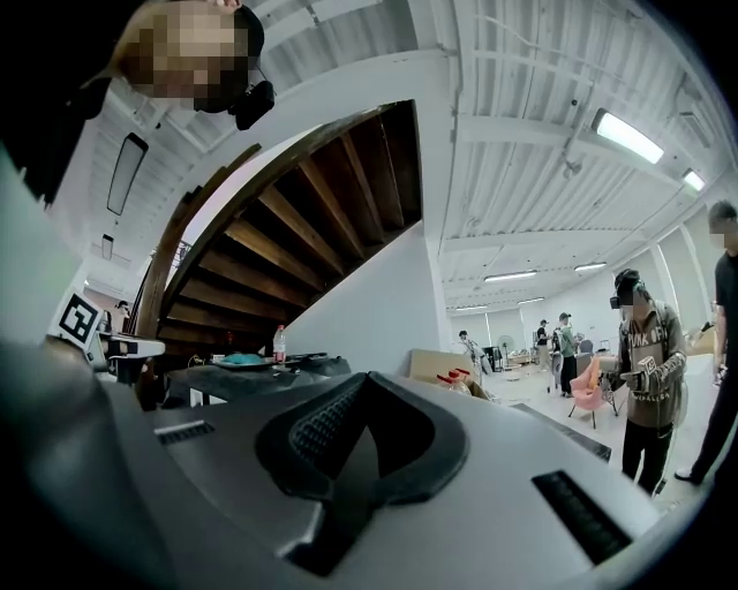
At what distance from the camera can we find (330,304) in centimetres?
187.4

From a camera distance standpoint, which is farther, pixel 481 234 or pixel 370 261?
pixel 481 234

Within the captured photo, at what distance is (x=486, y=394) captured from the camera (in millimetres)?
969

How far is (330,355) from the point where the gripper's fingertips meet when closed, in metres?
1.79

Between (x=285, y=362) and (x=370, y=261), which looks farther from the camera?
(x=370, y=261)

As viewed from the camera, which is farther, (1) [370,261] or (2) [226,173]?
(1) [370,261]

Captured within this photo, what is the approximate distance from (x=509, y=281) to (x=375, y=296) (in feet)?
11.87

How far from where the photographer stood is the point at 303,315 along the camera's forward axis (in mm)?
1902

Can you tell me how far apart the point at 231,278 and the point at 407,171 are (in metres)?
1.62

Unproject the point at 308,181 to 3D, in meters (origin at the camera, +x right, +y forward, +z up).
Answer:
(-0.353, 0.888, 0.631)

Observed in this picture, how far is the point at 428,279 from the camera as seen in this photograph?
1749 millimetres

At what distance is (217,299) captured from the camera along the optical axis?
108.3cm

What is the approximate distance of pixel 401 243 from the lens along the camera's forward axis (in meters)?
1.90

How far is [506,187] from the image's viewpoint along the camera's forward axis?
1418 millimetres

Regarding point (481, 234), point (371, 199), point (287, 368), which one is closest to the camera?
point (287, 368)

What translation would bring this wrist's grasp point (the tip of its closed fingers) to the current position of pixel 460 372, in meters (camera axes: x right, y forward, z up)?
(0.561, 0.829, -0.450)

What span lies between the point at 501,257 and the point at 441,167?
264.4 cm

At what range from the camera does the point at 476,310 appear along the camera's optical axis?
4.30m

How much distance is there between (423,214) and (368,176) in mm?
687

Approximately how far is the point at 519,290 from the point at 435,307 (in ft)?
12.42

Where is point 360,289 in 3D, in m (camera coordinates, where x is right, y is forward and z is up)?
(-0.097, 1.848, 0.004)

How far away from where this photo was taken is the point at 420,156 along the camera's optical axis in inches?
40.90

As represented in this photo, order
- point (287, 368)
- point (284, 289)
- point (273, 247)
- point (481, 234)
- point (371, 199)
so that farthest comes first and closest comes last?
1. point (481, 234)
2. point (284, 289)
3. point (371, 199)
4. point (273, 247)
5. point (287, 368)

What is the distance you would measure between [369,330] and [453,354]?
834 millimetres

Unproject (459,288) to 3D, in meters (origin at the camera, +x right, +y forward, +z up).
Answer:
(2.143, 3.892, 0.036)

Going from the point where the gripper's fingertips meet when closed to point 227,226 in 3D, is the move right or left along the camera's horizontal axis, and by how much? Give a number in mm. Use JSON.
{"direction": "left", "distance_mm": 745}

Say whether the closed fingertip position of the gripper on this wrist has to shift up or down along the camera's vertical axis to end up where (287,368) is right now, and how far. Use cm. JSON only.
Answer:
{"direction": "down", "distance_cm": 34.4}
